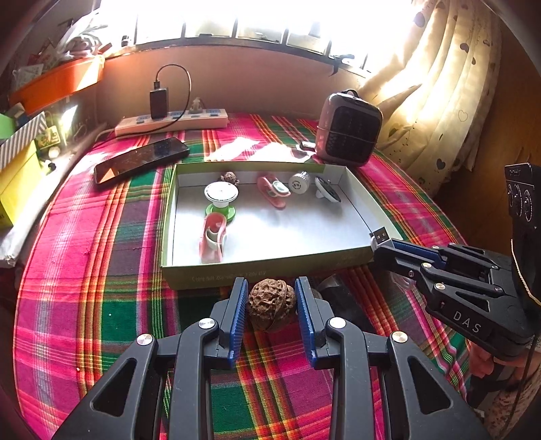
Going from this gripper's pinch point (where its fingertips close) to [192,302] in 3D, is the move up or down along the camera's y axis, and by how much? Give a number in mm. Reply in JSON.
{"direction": "down", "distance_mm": 24}

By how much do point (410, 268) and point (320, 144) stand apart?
0.287 metres

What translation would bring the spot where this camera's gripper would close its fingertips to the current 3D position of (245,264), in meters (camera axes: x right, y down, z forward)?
(-0.018, -0.010, 0.019)

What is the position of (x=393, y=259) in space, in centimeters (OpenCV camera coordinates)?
(9.4, 2.3, 13.9)

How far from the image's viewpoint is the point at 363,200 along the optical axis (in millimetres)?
260

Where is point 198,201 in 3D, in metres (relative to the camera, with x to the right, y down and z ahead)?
(-0.084, -0.033, 0.231)

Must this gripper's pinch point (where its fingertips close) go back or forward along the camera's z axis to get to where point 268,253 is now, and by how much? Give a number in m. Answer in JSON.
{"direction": "forward", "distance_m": 0.071}

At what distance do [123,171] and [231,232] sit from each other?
0.192m

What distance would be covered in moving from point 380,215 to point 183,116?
416 millimetres

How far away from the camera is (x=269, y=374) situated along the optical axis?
12.8cm

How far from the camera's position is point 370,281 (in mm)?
201

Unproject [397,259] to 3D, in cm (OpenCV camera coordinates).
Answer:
(9.5, 2.2, 13.6)

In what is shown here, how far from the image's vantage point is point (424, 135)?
0.570 metres

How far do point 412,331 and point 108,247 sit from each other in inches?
12.99

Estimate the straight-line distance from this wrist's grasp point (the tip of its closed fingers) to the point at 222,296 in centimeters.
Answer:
5.7

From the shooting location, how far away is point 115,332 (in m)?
0.119

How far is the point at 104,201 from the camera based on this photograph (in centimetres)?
20.6

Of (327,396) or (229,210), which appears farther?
(229,210)

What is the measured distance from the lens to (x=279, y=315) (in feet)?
0.335

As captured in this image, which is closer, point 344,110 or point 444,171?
point 344,110

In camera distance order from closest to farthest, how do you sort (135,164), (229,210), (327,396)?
(327,396)
(229,210)
(135,164)

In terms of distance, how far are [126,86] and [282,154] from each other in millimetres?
482

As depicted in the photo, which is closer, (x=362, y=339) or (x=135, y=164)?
(x=362, y=339)

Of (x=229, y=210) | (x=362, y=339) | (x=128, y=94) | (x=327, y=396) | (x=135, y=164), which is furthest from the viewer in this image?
(x=128, y=94)

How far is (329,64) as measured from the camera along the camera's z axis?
452 millimetres

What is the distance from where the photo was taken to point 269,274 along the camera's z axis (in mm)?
170

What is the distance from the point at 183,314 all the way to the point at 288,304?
0.093 metres
